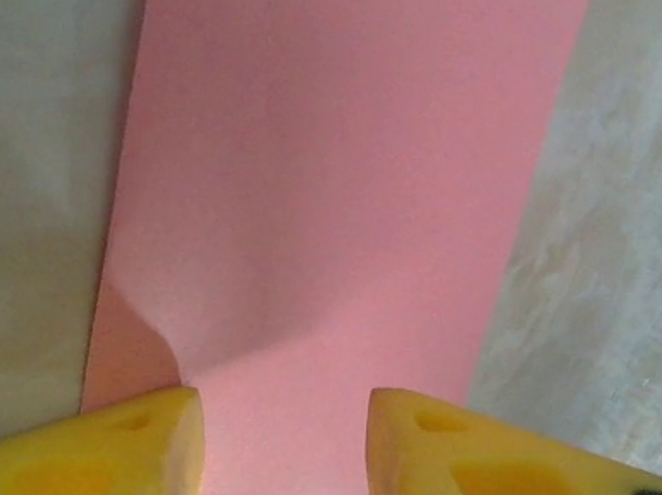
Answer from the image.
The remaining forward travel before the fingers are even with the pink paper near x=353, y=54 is 0.8 in.
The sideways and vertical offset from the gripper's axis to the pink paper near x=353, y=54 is 0.4 in right and 1.8 in up.
